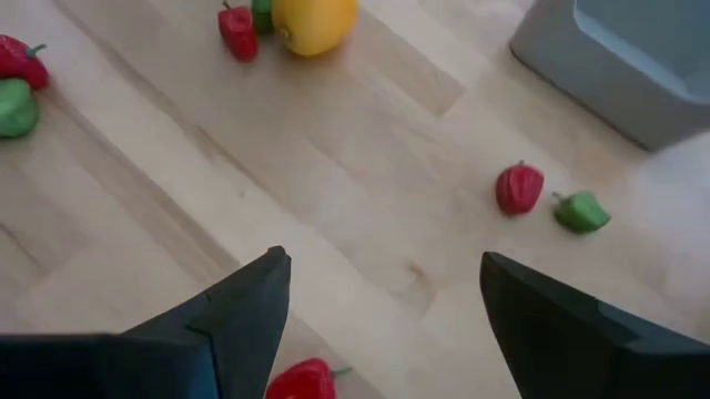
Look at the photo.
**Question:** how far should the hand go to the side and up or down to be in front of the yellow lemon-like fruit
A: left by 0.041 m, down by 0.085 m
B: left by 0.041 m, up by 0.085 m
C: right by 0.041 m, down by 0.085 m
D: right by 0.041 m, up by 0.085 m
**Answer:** B

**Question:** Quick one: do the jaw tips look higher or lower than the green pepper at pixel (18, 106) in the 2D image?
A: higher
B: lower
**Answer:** B

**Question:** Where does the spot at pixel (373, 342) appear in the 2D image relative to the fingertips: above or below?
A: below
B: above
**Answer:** A

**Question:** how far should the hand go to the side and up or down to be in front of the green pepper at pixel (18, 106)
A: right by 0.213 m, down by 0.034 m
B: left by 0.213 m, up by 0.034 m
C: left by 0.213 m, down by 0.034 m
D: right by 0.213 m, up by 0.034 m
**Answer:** B

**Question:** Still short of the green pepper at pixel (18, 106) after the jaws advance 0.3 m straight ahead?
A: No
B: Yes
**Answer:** A

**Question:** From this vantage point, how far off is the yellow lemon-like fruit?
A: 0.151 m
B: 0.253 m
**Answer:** B

